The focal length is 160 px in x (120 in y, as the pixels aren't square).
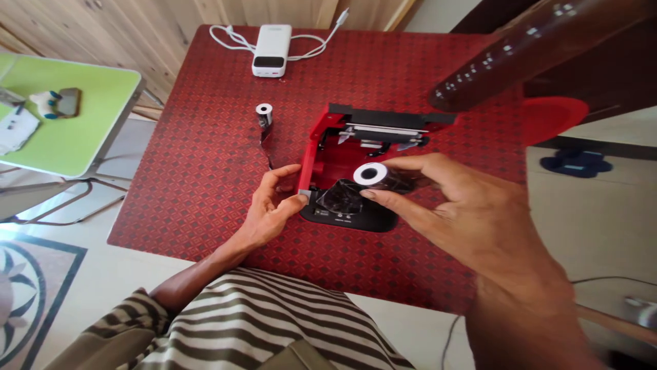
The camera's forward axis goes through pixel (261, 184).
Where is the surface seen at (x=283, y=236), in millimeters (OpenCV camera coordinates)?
(39, 126, 298)

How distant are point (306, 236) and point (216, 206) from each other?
0.18 m

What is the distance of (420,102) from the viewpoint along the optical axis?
33.9 centimetres

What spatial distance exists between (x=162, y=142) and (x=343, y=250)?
17.89 inches

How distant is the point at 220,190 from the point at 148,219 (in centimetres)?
16.0

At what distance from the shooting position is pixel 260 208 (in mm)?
217

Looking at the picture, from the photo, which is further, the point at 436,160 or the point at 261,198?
the point at 261,198

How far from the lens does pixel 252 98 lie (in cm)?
36.5

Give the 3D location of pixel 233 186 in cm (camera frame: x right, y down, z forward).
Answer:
(-5.5, 0.8, 32.4)

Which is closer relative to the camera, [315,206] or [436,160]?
[436,160]

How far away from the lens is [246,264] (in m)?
0.30

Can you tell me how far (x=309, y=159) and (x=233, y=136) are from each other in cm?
19.1

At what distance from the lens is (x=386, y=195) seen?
16.8cm

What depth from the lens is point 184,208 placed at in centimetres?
32.3

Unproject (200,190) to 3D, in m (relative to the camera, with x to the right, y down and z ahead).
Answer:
(-0.121, 0.019, 0.327)

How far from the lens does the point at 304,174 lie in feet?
0.76

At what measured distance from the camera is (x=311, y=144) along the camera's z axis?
0.24 m

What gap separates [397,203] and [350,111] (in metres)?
0.13

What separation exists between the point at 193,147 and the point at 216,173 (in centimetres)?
9.4

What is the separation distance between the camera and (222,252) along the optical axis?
0.755 feet
